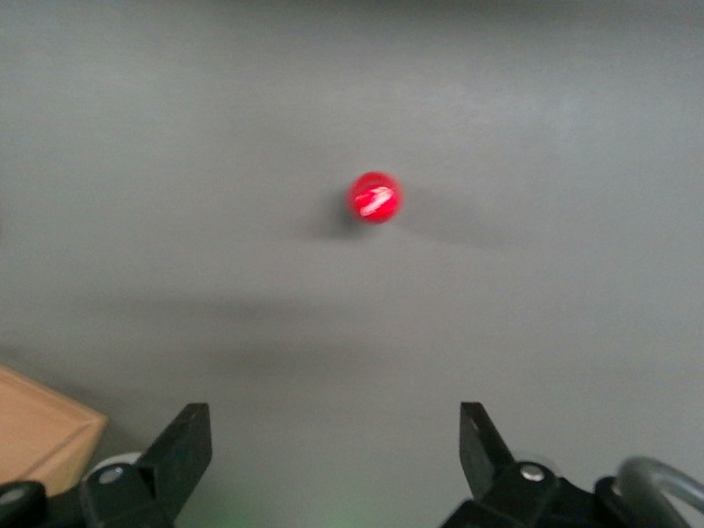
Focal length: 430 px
[request] Check if the spot at (625, 103) is closer to camera than the spot at (77, 476).
[reply] yes
[request] What's the depth of the spot at (627, 48) in this frame, in inches? Tell me briefly.
[reply] Roughly 18.5 in from the viewpoint.
[request] Guess how far the spot at (160, 103) is from the lens. [inches] Tell me briefly.
[reply] 18.9 in, roughly.
[request] Report the depth value at the spot at (289, 322). [inches] Tell me briefly.
[reply] Looks like 21.0 in.
